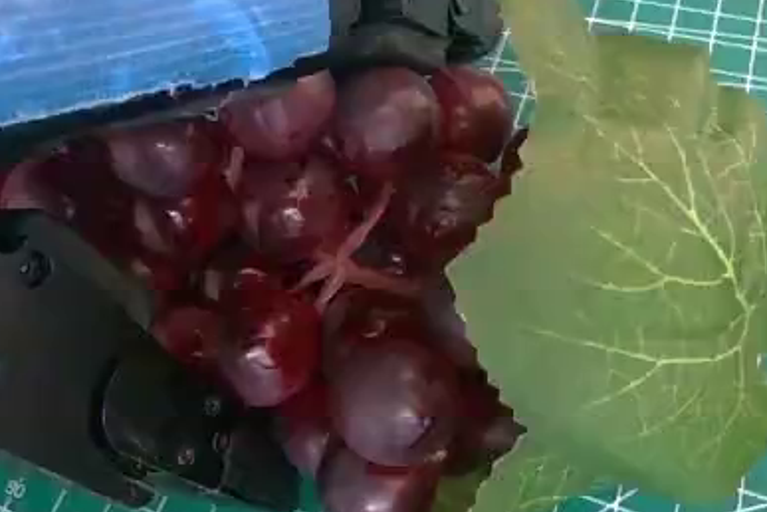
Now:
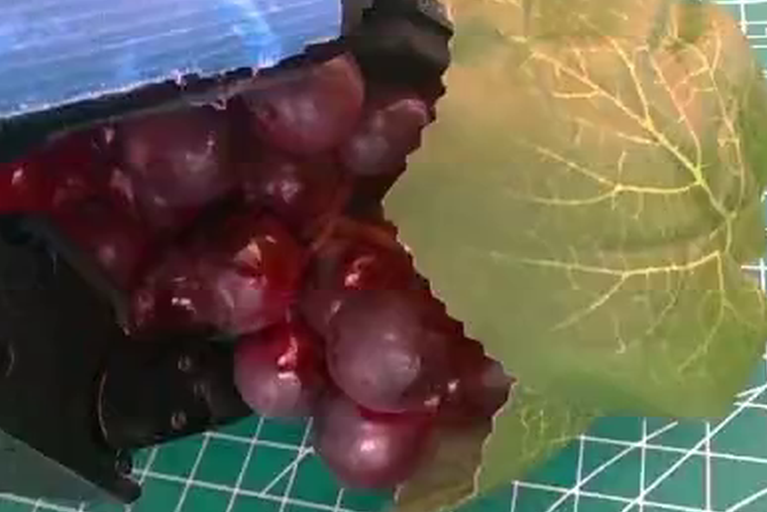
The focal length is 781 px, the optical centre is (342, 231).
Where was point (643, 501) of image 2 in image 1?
[618, 506]
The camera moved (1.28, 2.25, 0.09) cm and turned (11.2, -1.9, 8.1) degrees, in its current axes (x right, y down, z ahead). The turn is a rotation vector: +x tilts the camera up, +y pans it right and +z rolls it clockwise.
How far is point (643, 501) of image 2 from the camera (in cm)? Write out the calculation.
Same point in image 1: (618, 506)
Lens distortion: small
Corrected for the turn = (618, 506) rotated by (-11.2, 1.9, -8.1) degrees = (726, 648)
Parallax in y = 648 - 501 = 147 px
Pixels from centre = 648 - 231 = 417 px
Depth = (focal length × move down - pixels from centre × move ahead) / parallax = (781 × 2.25 - 417 × 0.09) / 147 = (1757.25 - 37.53) / 147 = 1719.72 / 147 = 11.7 cm
